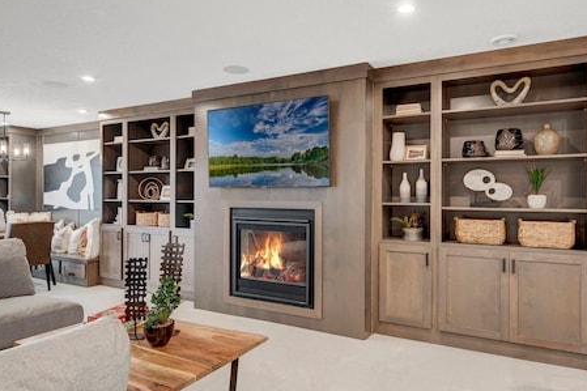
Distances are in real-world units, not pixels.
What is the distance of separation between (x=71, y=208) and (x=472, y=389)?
6.42 metres

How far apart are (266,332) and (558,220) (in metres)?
2.74

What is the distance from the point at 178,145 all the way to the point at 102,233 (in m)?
1.74

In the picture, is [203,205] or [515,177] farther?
[203,205]

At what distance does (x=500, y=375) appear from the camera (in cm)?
274

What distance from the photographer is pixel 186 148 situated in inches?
213

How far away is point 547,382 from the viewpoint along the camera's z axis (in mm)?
2612

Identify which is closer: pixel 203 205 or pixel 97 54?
pixel 97 54

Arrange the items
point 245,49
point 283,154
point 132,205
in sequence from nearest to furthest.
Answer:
point 245,49 < point 283,154 < point 132,205

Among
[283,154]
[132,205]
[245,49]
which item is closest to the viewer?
[245,49]

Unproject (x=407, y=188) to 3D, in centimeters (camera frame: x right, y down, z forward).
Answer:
(105, -6, 362)

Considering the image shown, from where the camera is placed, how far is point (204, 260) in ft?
14.9

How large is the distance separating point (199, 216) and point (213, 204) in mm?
252

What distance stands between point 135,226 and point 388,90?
371 centimetres

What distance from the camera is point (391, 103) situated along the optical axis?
3913 millimetres

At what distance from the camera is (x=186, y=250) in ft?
16.5

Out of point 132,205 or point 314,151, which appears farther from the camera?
point 132,205

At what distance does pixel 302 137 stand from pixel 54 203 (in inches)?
205

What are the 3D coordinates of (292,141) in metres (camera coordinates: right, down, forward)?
(0.00, -0.51, 3.83)

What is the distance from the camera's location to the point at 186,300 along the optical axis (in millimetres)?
4976

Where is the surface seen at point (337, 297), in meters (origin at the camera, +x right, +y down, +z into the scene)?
(0.41, 0.93, 3.66)

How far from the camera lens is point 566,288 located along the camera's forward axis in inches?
112

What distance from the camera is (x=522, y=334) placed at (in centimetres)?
299
